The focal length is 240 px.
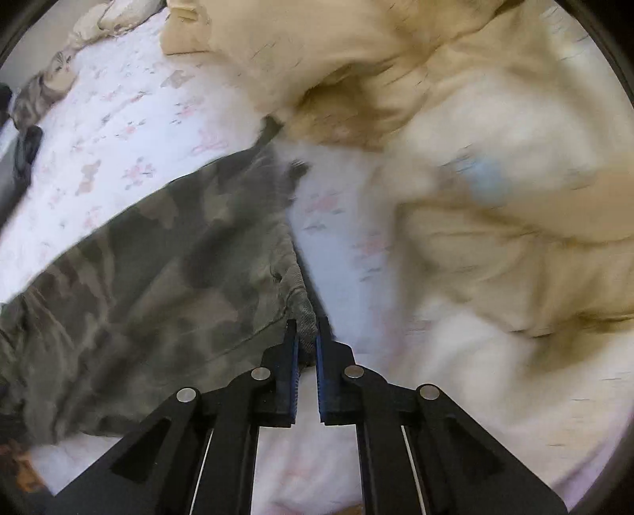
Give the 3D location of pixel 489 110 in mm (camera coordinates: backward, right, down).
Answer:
(-92, 108, -91)

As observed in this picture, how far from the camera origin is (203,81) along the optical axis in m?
0.285

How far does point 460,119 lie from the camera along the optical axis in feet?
0.359

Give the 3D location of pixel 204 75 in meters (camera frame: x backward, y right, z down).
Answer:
(-0.288, -0.172, -0.315)

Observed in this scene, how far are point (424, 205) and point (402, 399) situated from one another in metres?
0.143

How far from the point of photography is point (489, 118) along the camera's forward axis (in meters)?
0.092

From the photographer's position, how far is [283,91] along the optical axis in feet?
0.647

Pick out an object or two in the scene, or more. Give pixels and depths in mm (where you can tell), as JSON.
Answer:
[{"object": "sheet", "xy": [118, 131], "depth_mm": 258}, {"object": "pants", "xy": [158, 258]}, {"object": "tabby cat", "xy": [43, 91]}, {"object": "beige quilt", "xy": [495, 118]}]

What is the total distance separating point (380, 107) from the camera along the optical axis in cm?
19.8

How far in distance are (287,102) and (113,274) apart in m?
0.274

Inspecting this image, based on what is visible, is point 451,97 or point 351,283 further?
point 351,283

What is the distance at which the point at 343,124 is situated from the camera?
25.2cm

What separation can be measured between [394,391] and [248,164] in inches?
10.38

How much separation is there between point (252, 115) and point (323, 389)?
322mm

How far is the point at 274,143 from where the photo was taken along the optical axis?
10.44 inches

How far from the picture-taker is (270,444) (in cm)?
19.3

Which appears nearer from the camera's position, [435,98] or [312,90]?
[435,98]

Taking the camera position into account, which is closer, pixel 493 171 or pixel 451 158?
pixel 493 171
